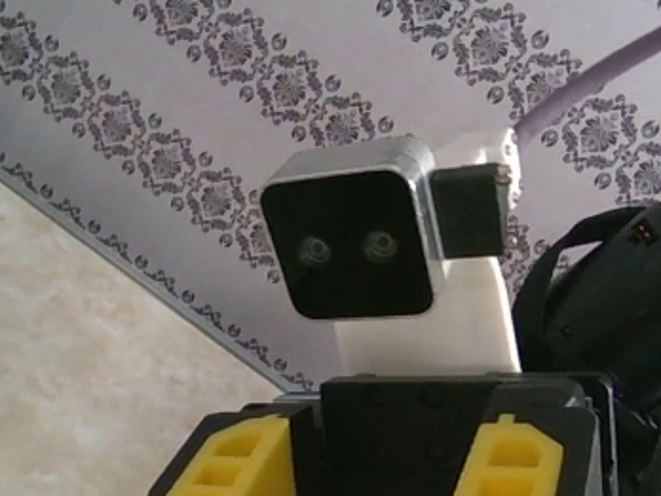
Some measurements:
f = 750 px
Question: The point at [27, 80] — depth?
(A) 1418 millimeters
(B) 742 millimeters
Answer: B

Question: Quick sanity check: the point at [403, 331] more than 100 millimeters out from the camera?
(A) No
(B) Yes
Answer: B

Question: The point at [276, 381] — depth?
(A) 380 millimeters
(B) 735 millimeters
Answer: B

